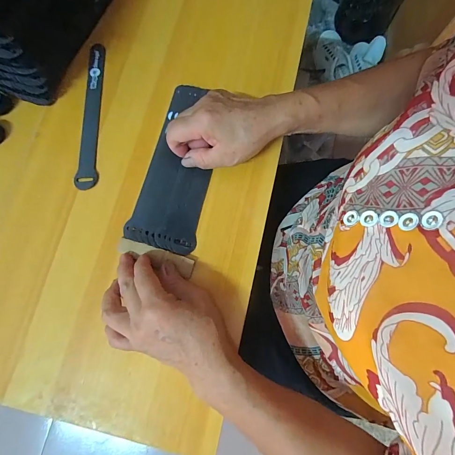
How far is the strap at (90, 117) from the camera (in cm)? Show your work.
Edge pixels: (102, 45), (85, 190)
Real span ≈ 17.8 cm
Apparent span = sqrt((102 - 85)^2 + (190 - 45)^2) = 146 px
Focal length ≈ 280 px
Distance = focal length * real span / apparent span = 280 * 17.8 / 146 = 34.1 cm
